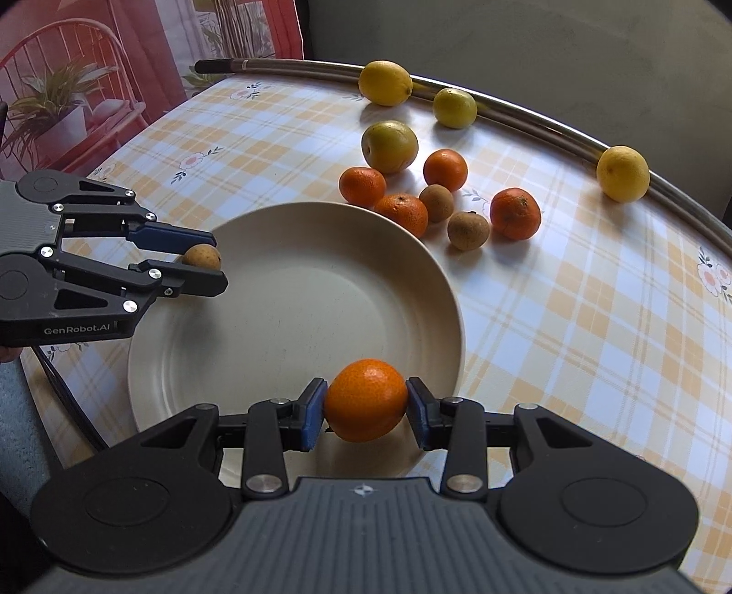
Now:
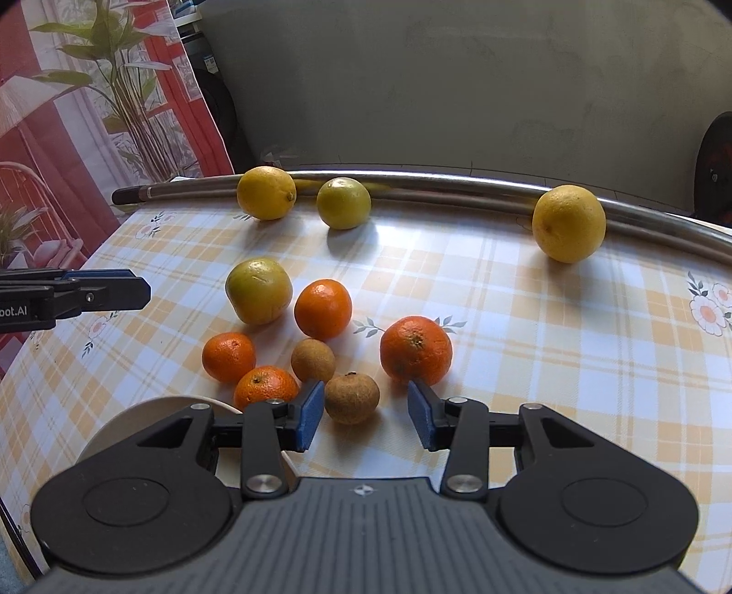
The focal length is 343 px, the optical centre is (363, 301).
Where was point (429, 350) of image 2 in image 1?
[531, 210]
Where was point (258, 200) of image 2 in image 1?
[381, 87]
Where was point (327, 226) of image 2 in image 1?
[436, 122]
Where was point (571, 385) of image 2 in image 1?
[612, 274]
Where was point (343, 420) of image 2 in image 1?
[463, 245]
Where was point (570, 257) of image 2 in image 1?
[620, 196]
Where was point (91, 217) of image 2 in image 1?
[159, 84]
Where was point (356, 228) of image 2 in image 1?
[460, 129]
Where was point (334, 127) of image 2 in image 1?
[403, 56]
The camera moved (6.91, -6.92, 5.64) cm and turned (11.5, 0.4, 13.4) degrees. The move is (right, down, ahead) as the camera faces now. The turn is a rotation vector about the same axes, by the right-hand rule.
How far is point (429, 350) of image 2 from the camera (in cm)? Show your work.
Match in image 1: (531, 210)
Lens distortion: too large to triangulate
Depth ≈ 16.8 cm
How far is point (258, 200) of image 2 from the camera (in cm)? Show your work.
Match in image 1: (381, 87)
Lens distortion: too large to triangulate
Depth ≈ 30.3 cm
